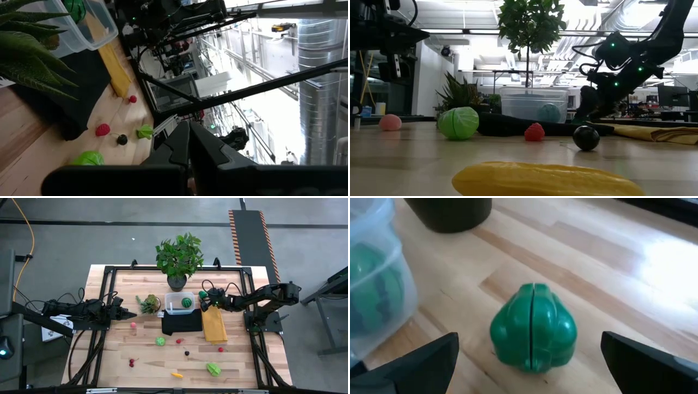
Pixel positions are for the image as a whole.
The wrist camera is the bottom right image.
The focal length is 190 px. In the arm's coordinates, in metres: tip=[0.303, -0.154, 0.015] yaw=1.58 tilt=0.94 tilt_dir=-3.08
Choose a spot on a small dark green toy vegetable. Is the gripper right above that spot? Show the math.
Small dark green toy vegetable: pixel (532, 335)
Spot straight below the gripper: (532, 339)
Gap right in the image ≈ 0.000 m
Gap up in the image ≈ -0.004 m
Image right, in the arm's axes = (cos(yaw), sin(yaw)) = (cos(1.58), sin(1.58)) = (-0.009, 1.000)
Image up, in the arm's axes = (-sin(yaw), cos(yaw)) = (-1.000, -0.009)
Move = gap right × image right + gap up × image up = 0.000 × (-0.009, 1.000) + (-0.004) × (-1.000, -0.009) = (0.004, 0.000) m
Target = tip + move = (0.303, -0.154) + (0.004, 0.000) = (0.307, -0.154) m
Distance to move = √(0.004² + 0.000²) = 0.004 m
Lined up (within 0.02 m)? 0.004 < 0.02, so yes
